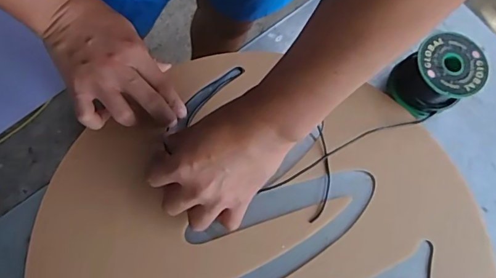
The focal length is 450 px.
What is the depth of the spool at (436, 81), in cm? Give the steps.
Edges: (403, 107), (477, 44)
Actual size ≈ 10.3 cm
Size in pixels = √((477 - 403)² + (107 - 44)²) = 97 px
Depth = focal length × actual size / size in pixels = 450 × 10.3 / 97 = 47.8 cm
